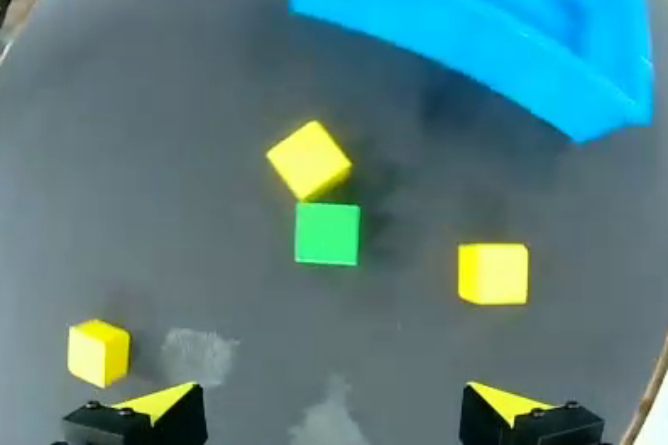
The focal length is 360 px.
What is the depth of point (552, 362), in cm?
20.0
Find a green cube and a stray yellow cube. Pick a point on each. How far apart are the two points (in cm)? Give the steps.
Green cube: pixel (325, 229), depth ≈ 16.7 cm
Stray yellow cube: pixel (494, 271), depth ≈ 16.9 cm
Difference in the image plane ≈ 8.6 cm
Depth difference = 16.9 - 16.7 = 0.2 cm
Total distance = sqrt(difference in the image plane^2 + depth difference^2) = sqrt(8.6^2 + 0.2^2) = 8.6 cm
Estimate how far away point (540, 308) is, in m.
0.199
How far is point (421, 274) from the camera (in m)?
0.198
